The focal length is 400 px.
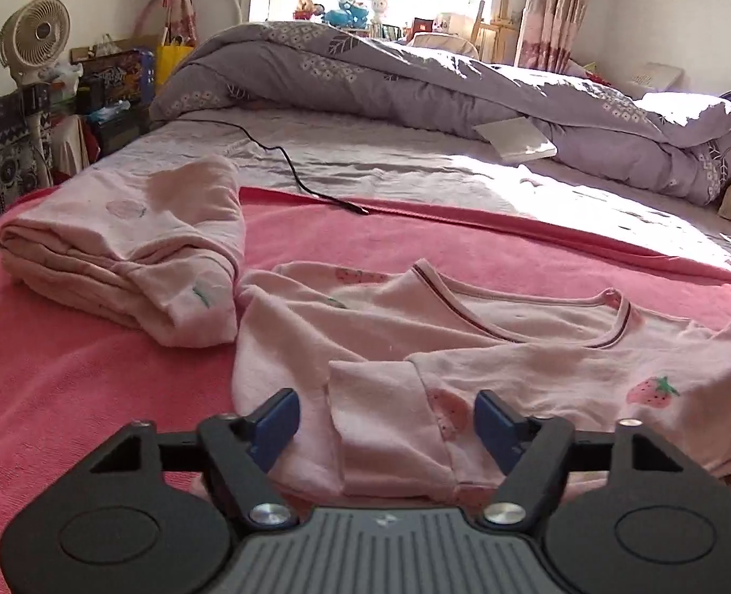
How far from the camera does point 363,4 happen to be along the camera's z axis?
239.4 cm

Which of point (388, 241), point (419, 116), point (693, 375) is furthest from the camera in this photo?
point (419, 116)

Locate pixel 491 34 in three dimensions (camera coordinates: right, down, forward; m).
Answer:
(0.716, -1.556, 1.896)

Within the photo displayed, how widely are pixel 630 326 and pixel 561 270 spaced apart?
4.03 inches

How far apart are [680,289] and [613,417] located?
0.337 m

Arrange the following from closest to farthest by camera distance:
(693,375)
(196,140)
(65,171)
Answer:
(693,375) < (196,140) < (65,171)

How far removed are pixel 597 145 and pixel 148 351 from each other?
996 mm

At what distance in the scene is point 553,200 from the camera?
0.574 metres

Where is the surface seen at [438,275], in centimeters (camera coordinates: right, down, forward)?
(5.0, -1.5, 26.9)

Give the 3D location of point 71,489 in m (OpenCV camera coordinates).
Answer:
(-0.059, 0.037, 0.056)

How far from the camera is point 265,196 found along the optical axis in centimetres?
40.3

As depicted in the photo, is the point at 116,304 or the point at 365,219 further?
the point at 365,219

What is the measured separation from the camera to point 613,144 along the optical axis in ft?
2.611

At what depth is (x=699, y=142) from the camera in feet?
2.531

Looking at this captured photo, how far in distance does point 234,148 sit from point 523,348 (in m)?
0.551

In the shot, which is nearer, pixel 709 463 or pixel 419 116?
pixel 709 463

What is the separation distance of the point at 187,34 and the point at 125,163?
1969 millimetres

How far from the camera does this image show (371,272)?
0.288 m

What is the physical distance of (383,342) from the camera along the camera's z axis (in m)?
0.219

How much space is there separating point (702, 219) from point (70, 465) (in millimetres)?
1156

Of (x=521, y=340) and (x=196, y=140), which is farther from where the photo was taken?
(x=196, y=140)

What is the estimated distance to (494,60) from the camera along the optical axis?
196.3 cm

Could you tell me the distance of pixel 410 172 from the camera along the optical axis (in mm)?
568
